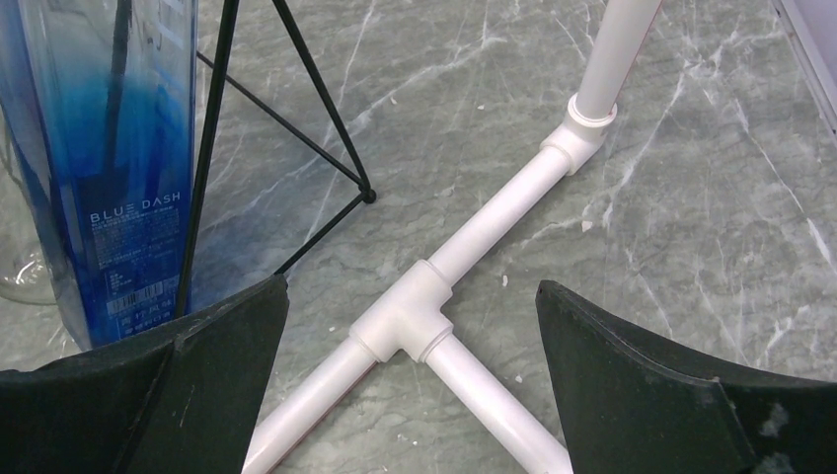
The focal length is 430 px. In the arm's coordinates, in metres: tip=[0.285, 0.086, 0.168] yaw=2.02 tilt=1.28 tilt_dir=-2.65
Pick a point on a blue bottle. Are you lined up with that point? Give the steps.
Blue bottle: pixel (97, 56)
Where the gripper would land if lowered straight down: (444, 346)
Gap right in the picture ~ -0.126 m
Gap up in the picture ~ 0.093 m
Picture right, in the arm's axes = (cos(yaw), sin(yaw)) = (cos(2.02), sin(2.02)) = (-0.434, 0.901)
Picture up, in the arm's axes = (-sin(yaw), cos(yaw)) = (-0.901, -0.434)
Move = gap right * picture right + gap up * picture up = -0.126 * (-0.434, 0.901) + 0.093 * (-0.901, -0.434) = (-0.029, -0.154) m
New position = tip + move = (0.285, 0.086) + (-0.029, -0.154) = (0.256, -0.068) m
Distance to move = sqrt((-0.029)**2 + (-0.154)**2) = 0.157 m
Lined up (within 0.02 m)? 0.157 >= 0.02, so no
